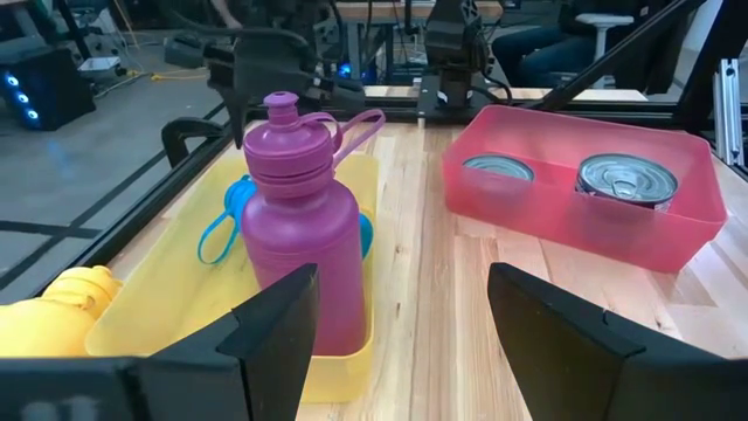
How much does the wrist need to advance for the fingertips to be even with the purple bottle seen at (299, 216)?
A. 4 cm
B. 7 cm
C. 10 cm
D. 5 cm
C.

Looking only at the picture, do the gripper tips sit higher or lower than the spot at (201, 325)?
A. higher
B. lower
A.

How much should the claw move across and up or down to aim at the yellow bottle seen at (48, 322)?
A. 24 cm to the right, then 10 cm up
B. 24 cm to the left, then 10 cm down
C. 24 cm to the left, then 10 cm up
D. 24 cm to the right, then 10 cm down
B.

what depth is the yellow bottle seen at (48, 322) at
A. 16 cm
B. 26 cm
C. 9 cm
B.

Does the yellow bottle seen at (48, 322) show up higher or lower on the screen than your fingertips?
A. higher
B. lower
B.

